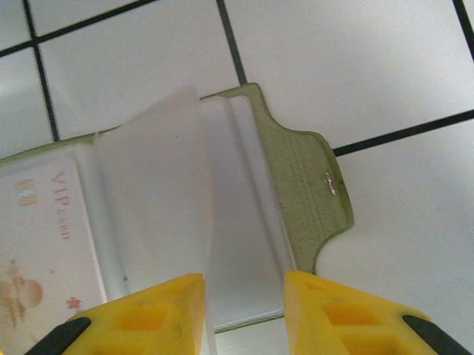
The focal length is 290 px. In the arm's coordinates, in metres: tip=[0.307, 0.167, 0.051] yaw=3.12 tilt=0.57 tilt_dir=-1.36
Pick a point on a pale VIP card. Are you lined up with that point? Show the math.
Pale VIP card: pixel (41, 244)
Going straight down, the gripper lands at: (255, 264)
Error right in the image ~ -0.103 m
Error up in the image ~ 0.009 m
Image right, in the arm's axes = (cos(yaw), sin(yaw)) = (cos(3.12), sin(3.12)) = (-1.000, 0.022)
Image up, in the arm's axes = (-sin(yaw), cos(yaw)) = (-0.022, -1.000)
Move = error right * image right + error up * image up = -0.103 * (-1.000, 0.022) + 0.009 * (-0.022, -1.000) = (0.103, -0.011) m
New position = tip + move = (0.307, 0.167) + (0.103, -0.011) = (0.410, 0.156) m
Length of the move = sqrt(0.103**2 + (-0.011)**2) = 0.104 m
Lined up (within 0.02 m)? 0.104 >= 0.02, so no
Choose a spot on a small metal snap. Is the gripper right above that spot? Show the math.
Small metal snap: pixel (331, 182)
Going straight down, the gripper lands at: (255, 264)
Error right in the image ~ 0.034 m
Error up in the image ~ 0.037 m
Image right, in the arm's axes = (cos(yaw), sin(yaw)) = (cos(3.12), sin(3.12)) = (-1.000, 0.022)
Image up, in the arm's axes = (-sin(yaw), cos(yaw)) = (-0.022, -1.000)
Move = error right * image right + error up * image up = 0.034 * (-1.000, 0.022) + 0.037 * (-0.022, -1.000) = (-0.035, -0.036) m
New position = tip + move = (0.307, 0.167) + (-0.035, -0.036) = (0.272, 0.131) m
Length of the move = sqrt((-0.035)**2 + (-0.036)**2) = 0.050 m
Lined up (within 0.02 m)? 0.050 >= 0.02, so no
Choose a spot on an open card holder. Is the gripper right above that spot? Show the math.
Open card holder: pixel (300, 159)
Going straight down, the gripper lands at: (255, 264)
Error right in the image ~ 0.021 m
Error up in the image ~ 0.047 m
Image right, in the arm's axes = (cos(yaw), sin(yaw)) = (cos(3.12), sin(3.12)) = (-1.000, 0.022)
Image up, in the arm's axes = (-sin(yaw), cos(yaw)) = (-0.022, -1.000)
Move = error right * image right + error up * image up = 0.021 * (-1.000, 0.022) + 0.047 * (-0.022, -1.000) = (-0.022, -0.047) m
New position = tip + move = (0.307, 0.167) + (-0.022, -0.047) = (0.285, 0.120) m
Length of the move = sqrt((-0.022)**2 + (-0.047)**2) = 0.052 m
Lined up (within 0.02 m)? 0.052 >= 0.02, so no
